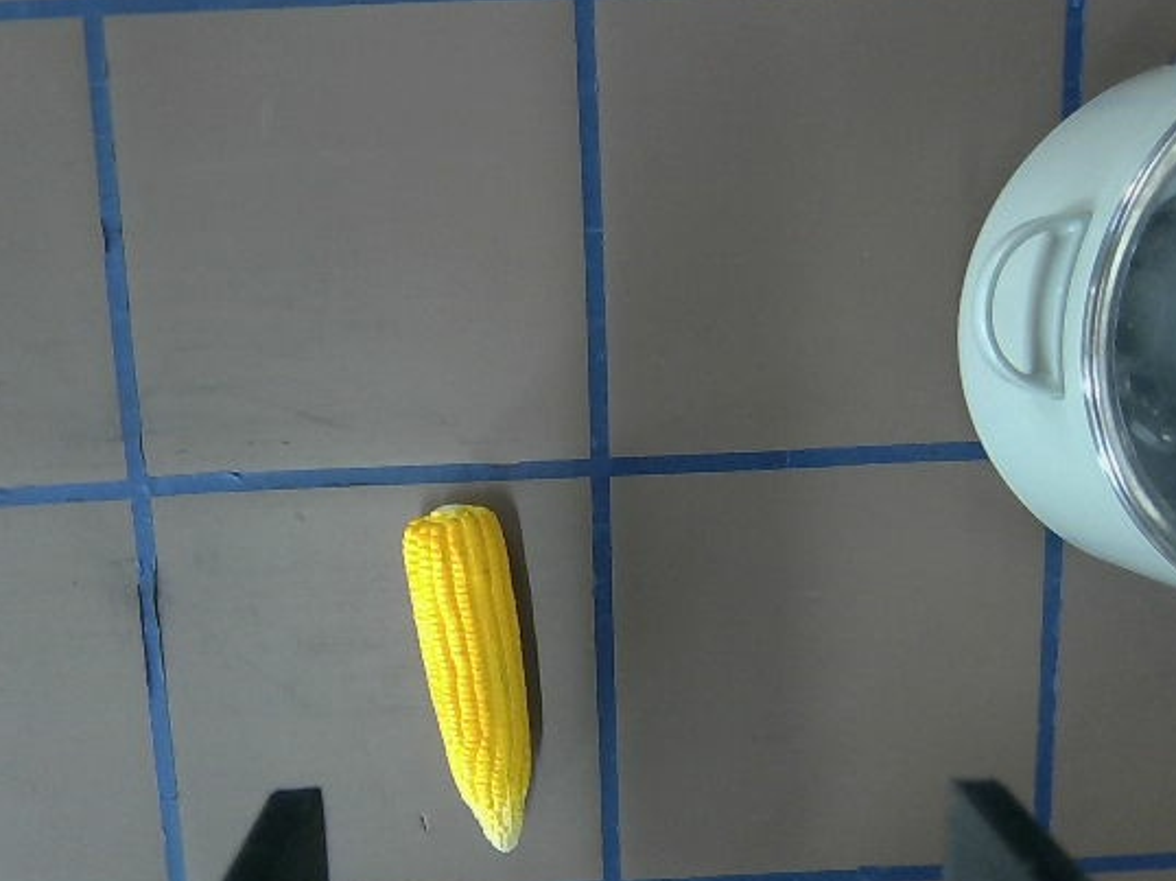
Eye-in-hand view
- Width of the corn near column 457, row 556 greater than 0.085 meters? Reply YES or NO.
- NO
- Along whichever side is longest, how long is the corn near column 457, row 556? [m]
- around 0.179 meters
